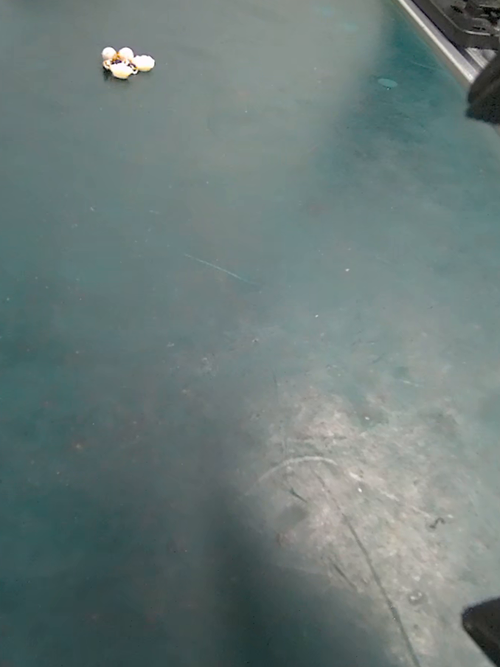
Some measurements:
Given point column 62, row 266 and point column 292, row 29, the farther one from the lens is point column 292, row 29.
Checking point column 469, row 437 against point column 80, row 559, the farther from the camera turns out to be point column 469, row 437.
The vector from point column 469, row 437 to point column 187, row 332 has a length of 9.0 centimetres.
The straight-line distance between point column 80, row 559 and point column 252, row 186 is 16.9 centimetres.
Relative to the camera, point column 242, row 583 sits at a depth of 11.7 centimetres.
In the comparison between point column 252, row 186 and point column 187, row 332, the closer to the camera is point column 187, row 332.
